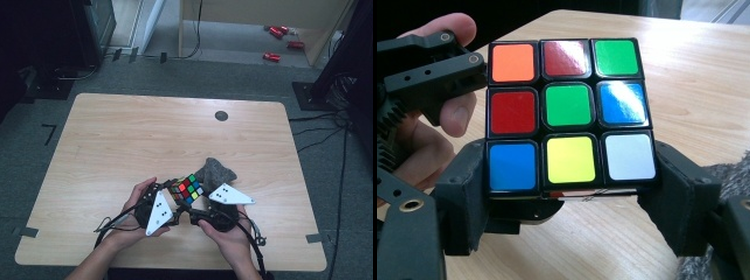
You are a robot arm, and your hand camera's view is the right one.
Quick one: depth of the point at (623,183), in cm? 7.7cm
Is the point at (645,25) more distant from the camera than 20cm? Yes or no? yes
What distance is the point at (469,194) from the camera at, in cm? 6.7cm
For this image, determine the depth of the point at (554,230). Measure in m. 0.202m
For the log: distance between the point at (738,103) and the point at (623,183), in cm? 27.2cm
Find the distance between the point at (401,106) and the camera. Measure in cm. 11.9cm
